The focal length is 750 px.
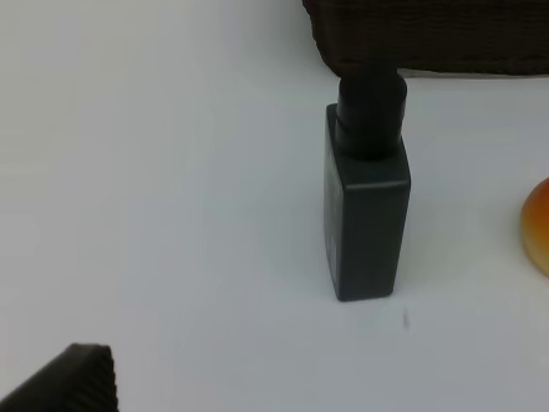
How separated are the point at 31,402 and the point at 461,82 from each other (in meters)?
0.478

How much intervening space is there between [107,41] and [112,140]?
100 mm

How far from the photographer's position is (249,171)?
489 millimetres

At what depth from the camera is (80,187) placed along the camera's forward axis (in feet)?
1.585

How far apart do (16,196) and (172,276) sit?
0.117 metres

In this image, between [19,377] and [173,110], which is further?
[173,110]

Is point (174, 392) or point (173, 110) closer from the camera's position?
point (174, 392)

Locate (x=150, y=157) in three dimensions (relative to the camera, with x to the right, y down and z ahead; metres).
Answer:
(-0.081, -0.032, 0.498)

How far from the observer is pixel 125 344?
0.416 m

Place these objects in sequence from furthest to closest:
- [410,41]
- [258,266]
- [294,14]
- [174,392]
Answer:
[294,14] → [410,41] → [258,266] → [174,392]

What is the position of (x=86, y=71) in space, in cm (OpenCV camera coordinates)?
(-13.3, -9.6, 54.7)

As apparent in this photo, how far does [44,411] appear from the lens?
99 millimetres

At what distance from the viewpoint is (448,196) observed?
473 mm

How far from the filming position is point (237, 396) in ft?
1.298

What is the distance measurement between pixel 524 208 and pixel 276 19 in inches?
9.82

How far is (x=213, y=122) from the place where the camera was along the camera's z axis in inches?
20.30

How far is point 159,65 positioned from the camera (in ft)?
1.808

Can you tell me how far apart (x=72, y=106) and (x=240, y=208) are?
0.147 meters

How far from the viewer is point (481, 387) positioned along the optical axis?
0.395 metres

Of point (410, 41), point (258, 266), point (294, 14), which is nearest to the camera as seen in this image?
point (258, 266)

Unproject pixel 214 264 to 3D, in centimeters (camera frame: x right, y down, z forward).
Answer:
(-3.5, 3.4, 44.6)

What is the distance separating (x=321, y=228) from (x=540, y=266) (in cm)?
13.0

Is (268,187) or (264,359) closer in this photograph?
(264,359)
